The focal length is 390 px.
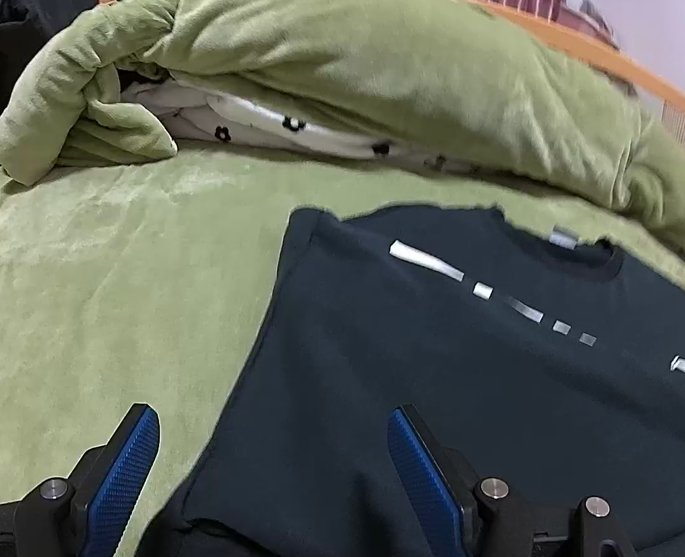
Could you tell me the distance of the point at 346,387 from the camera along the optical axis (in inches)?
7.71

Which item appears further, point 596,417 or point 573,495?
point 596,417

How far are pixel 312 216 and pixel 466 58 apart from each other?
0.868 feet

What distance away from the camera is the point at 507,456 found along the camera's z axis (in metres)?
0.177

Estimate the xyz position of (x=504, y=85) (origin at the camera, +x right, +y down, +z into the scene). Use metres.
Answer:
(0.190, -0.216, 0.373)

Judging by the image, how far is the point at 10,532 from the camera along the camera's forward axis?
0.150ft

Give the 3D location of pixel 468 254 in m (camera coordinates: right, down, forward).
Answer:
(0.107, -0.021, 0.315)

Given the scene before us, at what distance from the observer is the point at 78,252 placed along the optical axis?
28.9cm

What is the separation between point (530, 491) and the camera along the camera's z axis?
0.536 feet

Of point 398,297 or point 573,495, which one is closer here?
point 573,495

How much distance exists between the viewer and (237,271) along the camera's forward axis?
285mm

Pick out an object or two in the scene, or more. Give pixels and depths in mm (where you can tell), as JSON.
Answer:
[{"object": "black garment", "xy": [21, 10]}, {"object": "rolled green duvet", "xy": [343, 73], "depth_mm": 360}, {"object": "green bed cover", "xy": [28, 313], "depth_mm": 226}, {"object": "black T-shirt", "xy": [501, 376], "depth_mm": 218}]

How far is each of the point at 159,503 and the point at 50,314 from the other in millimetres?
177

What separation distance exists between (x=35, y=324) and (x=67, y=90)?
0.301 meters

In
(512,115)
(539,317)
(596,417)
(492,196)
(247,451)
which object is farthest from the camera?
(492,196)

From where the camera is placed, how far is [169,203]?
35.8 cm

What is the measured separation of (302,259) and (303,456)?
0.141m
